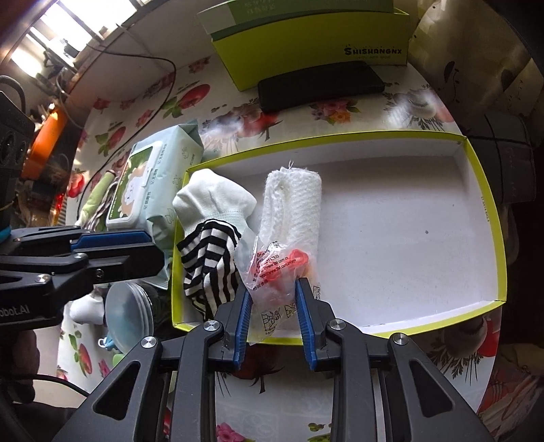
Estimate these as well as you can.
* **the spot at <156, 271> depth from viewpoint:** 4in.
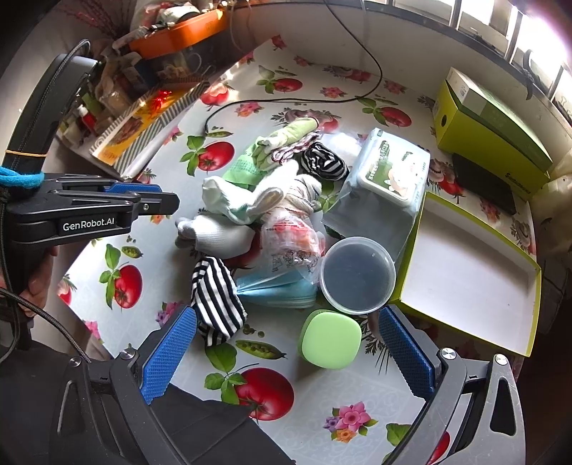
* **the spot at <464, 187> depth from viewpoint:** 11in.
